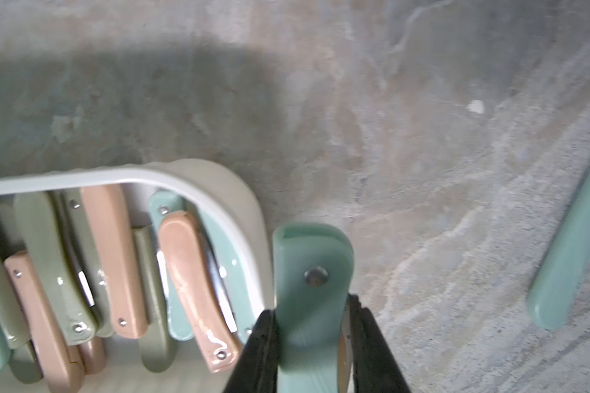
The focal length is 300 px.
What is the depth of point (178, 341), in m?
0.21
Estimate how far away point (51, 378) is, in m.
0.19
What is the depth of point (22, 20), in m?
0.17
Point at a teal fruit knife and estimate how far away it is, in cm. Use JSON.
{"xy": [310, 261], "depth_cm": 7.5}
